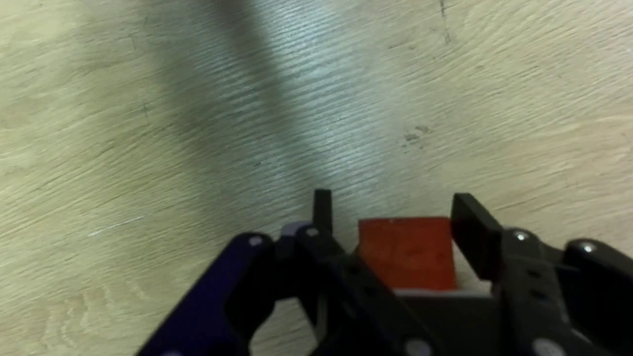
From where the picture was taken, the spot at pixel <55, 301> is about 26.0 centimeters away.
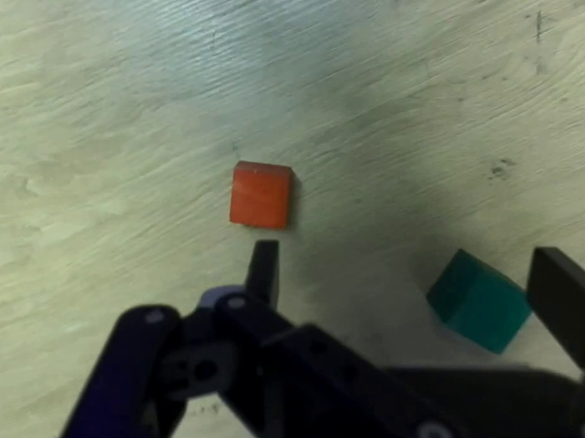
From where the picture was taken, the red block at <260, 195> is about 32.4 centimeters away.
